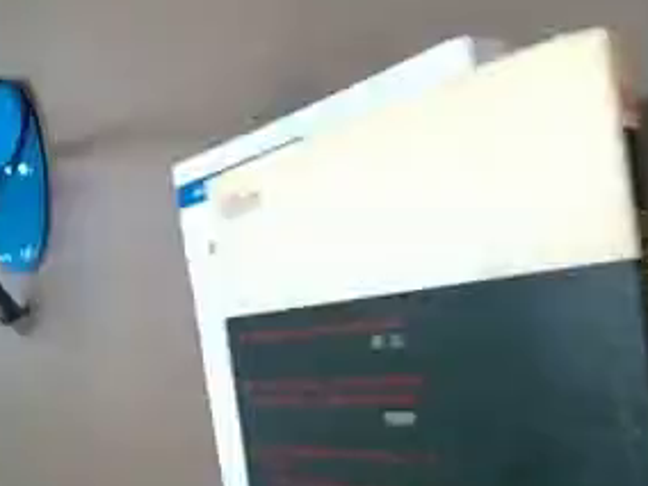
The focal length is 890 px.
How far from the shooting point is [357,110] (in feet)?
0.856

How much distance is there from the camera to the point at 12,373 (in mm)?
728

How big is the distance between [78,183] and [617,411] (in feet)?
1.492

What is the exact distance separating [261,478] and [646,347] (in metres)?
0.160

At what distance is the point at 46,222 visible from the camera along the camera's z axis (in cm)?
62.7

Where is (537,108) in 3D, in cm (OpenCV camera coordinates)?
(4.8, -3.0, 19.5)

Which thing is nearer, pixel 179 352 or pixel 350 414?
pixel 350 414

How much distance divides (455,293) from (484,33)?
0.336 ft

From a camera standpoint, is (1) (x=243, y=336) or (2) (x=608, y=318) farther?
(1) (x=243, y=336)

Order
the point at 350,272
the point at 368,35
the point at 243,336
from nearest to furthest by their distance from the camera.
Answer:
1. the point at 350,272
2. the point at 243,336
3. the point at 368,35

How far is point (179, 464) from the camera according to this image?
1.599 ft

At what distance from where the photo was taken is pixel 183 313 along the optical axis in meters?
0.468

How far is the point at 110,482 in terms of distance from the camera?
0.573 meters

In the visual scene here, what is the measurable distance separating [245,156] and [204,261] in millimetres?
53

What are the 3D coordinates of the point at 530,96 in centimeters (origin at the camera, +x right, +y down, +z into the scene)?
(4.6, -3.3, 19.7)

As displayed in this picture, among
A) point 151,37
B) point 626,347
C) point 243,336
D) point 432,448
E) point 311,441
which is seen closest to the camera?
point 626,347

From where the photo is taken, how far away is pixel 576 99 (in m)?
0.187

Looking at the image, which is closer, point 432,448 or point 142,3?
point 432,448

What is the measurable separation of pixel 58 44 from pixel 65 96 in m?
0.034

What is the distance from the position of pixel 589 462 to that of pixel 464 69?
0.101 metres

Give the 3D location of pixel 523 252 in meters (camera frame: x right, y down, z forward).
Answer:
(0.046, 0.002, 0.200)

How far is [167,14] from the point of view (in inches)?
17.97

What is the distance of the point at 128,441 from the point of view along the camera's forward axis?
0.543 meters
